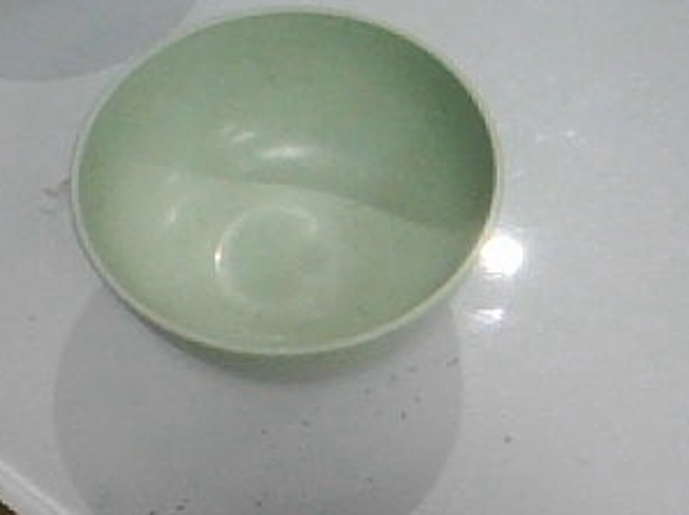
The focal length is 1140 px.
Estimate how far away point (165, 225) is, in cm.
38.4
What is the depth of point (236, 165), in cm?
40.2
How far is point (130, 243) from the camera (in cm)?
36.6
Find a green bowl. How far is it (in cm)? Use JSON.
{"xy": [285, 181], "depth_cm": 40.4}
